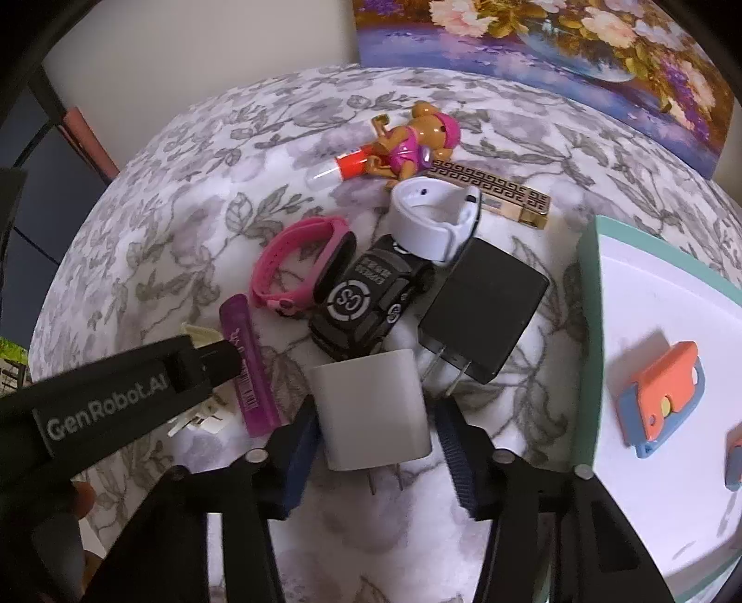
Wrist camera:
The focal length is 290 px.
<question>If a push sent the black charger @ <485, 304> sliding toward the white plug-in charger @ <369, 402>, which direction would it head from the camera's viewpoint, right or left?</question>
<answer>left</answer>
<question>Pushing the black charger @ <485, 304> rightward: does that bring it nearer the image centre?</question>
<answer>no</answer>
